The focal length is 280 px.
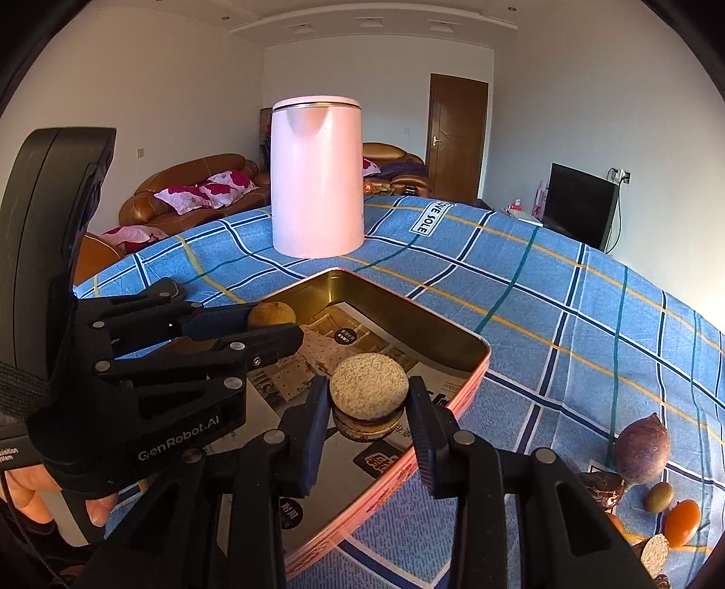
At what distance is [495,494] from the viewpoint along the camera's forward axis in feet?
0.162

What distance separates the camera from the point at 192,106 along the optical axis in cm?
204.4

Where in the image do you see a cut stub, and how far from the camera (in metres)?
[368,399], 0.106 metres

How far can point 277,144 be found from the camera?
0.291 metres

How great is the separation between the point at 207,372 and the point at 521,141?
3411 mm

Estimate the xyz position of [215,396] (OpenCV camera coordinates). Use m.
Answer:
(-0.050, 0.028, 0.080)

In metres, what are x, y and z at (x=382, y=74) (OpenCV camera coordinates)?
(0.236, -3.448, 2.926)

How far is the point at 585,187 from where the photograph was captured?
1133 millimetres

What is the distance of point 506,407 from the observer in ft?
0.565

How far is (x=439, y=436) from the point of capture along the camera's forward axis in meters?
0.077

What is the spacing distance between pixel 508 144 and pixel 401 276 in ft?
11.592

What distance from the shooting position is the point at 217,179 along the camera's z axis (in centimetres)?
228.4

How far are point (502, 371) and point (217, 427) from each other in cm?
20.1

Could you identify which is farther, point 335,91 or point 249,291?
point 335,91

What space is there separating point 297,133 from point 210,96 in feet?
11.907

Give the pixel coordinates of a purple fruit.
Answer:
[640,448]

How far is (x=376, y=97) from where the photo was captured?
3157 millimetres

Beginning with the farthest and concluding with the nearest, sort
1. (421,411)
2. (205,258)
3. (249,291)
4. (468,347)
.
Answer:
(205,258), (249,291), (468,347), (421,411)

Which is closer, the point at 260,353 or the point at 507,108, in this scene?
the point at 260,353
